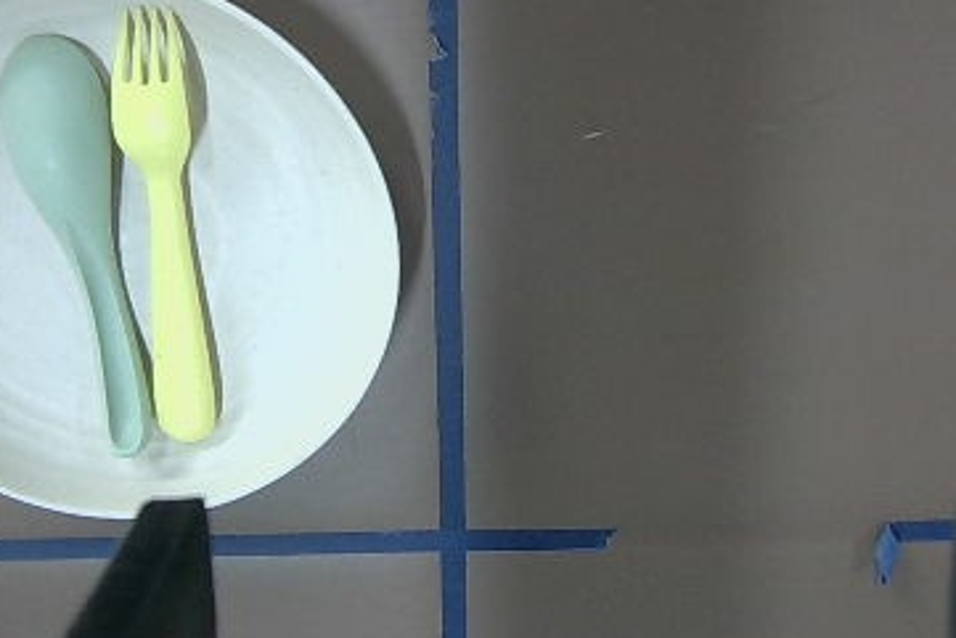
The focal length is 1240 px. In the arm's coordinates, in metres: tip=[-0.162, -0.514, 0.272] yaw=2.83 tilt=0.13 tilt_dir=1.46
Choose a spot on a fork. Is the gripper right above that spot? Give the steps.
Fork: at (146, 80)
Where the gripper would land: (520, 75)
Offset right in the image ≈ -0.121 m
Offset up in the image ≈ 0.003 m
Image right, in the arm's axes = (cos(yaw), sin(yaw)) = (cos(2.83), sin(2.83)) = (-0.952, 0.307)
Image up, in the arm's axes = (-sin(yaw), cos(yaw)) = (-0.307, -0.952)
Move = offset right · image right + offset up · image up = -0.121 · (-0.952, 0.307) + 0.003 · (-0.307, -0.952) = (0.114, -0.040) m
Goal = tip + move = (-0.162, -0.514) + (0.114, -0.040) = (-0.048, -0.554) m
Distance to move = √(0.114² + (-0.040)²) = 0.121 m
Lined up (within 0.02 m)? 0.121 ≥ 0.02, so no
